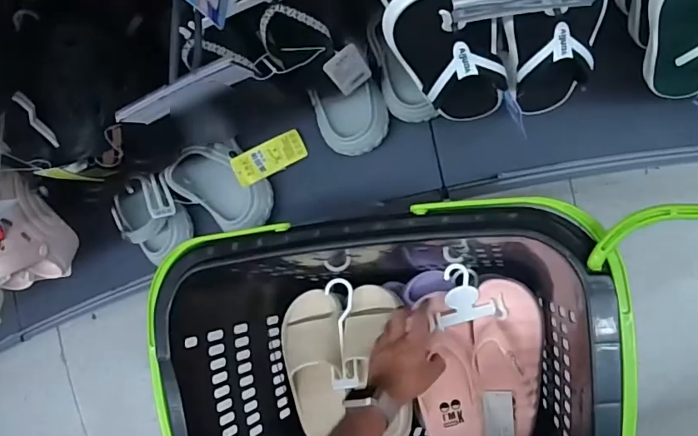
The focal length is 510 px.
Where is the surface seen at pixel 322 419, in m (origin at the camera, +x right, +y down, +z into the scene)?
(-0.049, 0.299, 0.734)

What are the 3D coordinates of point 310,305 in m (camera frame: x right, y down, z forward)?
(-0.061, 0.133, 0.785)

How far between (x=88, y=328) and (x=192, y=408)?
0.680m

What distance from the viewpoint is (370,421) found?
1.593 feet

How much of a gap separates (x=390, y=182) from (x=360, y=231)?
0.296m

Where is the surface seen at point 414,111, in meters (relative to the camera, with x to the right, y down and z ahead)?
(0.090, -0.163, 0.762)

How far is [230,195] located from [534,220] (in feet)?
1.644

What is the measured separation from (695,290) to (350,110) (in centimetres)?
68.7

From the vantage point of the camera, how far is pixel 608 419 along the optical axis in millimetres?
396

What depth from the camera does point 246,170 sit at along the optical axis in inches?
31.14

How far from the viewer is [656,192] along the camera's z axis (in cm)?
81.8

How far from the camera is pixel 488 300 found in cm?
66.6

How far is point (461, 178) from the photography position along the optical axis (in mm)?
776

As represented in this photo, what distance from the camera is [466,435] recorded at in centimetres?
62.3

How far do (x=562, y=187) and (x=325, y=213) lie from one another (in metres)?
0.408

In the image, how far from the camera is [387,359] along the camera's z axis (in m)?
0.580

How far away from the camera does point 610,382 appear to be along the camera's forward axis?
39.8 centimetres

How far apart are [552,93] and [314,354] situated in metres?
0.496
